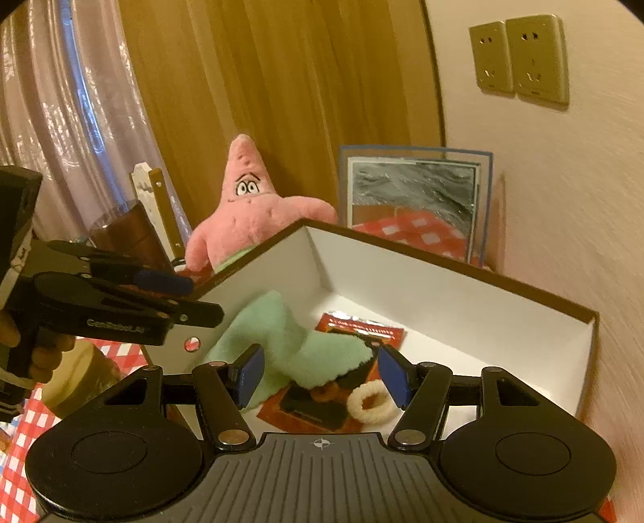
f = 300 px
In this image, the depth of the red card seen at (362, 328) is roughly 35.9 cm.
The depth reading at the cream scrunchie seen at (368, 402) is 27.0 cm.
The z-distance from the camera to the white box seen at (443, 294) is 27.3 cm.
